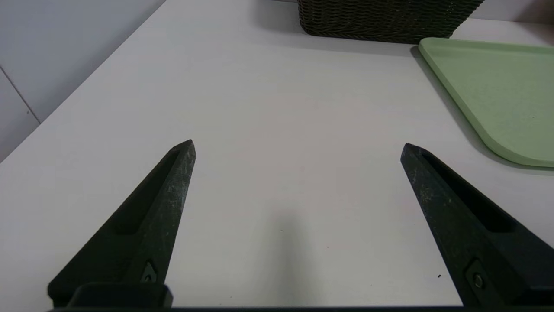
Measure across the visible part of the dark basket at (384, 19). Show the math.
True size ≈ 23.9 cm
Edges: (300, 22), (462, 22)
Size in the image = 462 − 300 = 162 px
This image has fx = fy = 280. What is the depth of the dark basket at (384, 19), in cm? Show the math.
Depth = focal length × true size / size in the image = 280 × 23.9 / 162 = 41.3 cm
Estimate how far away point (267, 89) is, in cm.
32.1
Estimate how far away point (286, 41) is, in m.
0.416
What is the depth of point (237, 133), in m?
0.264
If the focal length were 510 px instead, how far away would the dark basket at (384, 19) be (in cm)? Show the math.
Depth = focal length × true size / size in the image = 510 × 23.9 / 162 = 75.2 cm
